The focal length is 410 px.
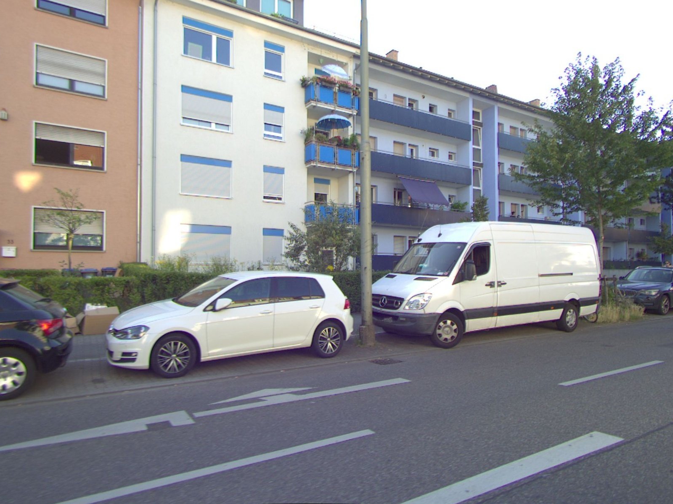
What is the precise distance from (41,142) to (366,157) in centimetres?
1734

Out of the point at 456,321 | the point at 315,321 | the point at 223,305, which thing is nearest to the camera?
the point at 223,305

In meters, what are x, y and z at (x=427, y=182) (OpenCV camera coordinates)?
(5.35, -3.97, 25.05)

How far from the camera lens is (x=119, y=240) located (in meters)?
15.9

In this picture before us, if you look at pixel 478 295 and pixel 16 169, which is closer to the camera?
pixel 478 295

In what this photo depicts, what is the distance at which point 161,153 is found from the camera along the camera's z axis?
1677 cm

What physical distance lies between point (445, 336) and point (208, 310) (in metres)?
4.77

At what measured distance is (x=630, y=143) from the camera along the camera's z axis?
480 inches

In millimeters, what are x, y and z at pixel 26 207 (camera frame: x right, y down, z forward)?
(-11094, -1527, 14221)

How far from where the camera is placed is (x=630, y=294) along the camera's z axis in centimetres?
1450

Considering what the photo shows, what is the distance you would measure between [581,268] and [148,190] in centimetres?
1525

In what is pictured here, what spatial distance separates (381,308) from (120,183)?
492 inches

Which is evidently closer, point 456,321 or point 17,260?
point 456,321

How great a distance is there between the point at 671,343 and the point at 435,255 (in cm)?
479

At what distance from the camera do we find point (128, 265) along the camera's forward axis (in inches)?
487

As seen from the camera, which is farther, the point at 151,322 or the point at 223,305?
the point at 223,305

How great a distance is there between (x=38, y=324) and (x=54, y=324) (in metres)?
0.39

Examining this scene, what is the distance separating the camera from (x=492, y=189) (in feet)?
94.0

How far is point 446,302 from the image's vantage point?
8380 mm

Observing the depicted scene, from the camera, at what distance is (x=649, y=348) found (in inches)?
308

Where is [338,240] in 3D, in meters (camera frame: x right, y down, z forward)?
(0.06, -0.36, 13.39)

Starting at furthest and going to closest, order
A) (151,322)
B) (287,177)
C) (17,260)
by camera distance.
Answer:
(287,177) > (17,260) > (151,322)

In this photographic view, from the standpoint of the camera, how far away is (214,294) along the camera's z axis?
614 centimetres
